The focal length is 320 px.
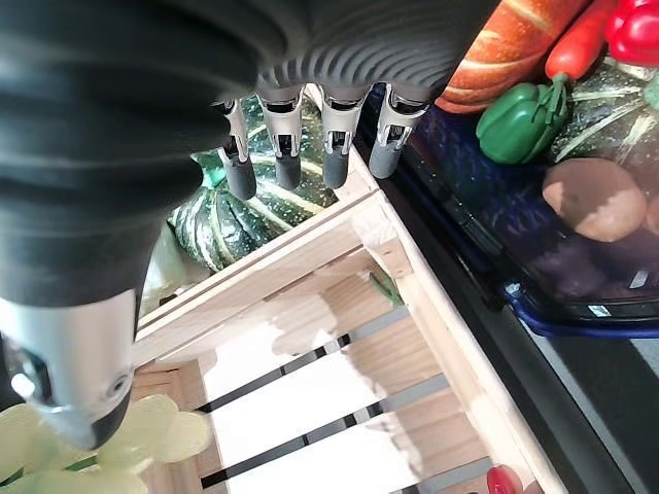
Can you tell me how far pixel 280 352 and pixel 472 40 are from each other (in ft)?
1.110

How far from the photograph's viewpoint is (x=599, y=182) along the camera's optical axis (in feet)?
1.010

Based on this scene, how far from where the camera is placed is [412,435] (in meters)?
0.313

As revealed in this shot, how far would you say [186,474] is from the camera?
36.2cm

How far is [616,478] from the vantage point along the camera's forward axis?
19.5 cm

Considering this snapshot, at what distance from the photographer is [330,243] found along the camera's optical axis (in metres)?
0.257

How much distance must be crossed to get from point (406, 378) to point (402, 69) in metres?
0.303

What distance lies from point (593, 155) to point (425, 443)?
0.320 metres

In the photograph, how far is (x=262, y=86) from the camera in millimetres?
100

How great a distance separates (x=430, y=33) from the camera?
0.234 ft

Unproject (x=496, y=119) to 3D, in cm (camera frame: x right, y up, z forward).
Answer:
(19.1, 15.1, 34.4)

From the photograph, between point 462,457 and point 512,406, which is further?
point 462,457

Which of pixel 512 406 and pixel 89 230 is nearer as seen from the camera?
pixel 89 230

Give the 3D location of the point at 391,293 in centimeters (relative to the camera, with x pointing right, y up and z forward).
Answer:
(8.0, -3.2, 34.0)

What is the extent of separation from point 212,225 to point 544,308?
266 millimetres

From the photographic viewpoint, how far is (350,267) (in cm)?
33.6

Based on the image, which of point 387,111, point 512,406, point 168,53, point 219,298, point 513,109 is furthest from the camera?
point 513,109

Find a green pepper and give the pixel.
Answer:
(521, 121)
